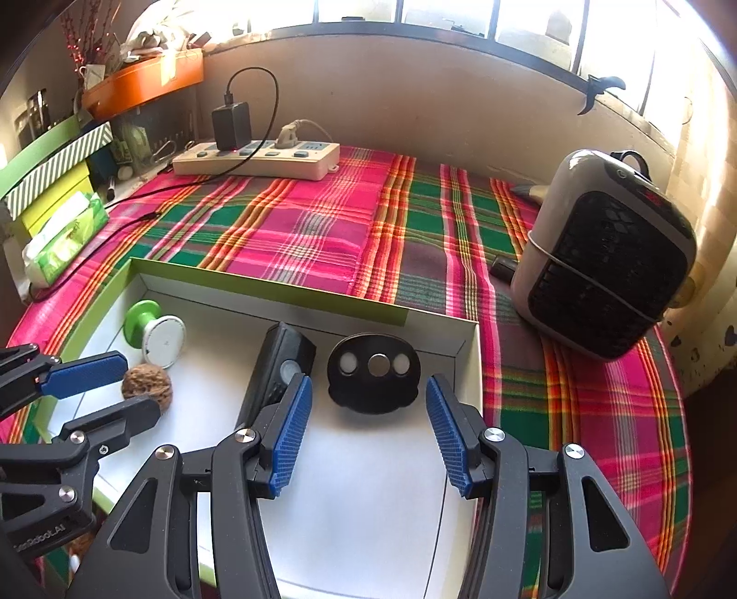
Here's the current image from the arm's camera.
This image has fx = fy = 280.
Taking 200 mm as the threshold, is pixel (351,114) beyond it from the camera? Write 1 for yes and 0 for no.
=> 1
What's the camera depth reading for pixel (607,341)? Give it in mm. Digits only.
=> 140
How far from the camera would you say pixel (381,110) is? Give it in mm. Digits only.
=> 362
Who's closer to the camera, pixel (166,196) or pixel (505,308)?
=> pixel (505,308)
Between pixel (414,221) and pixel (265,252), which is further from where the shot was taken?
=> pixel (414,221)
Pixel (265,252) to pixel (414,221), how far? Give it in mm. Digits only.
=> 140
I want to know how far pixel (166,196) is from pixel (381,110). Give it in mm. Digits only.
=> 336
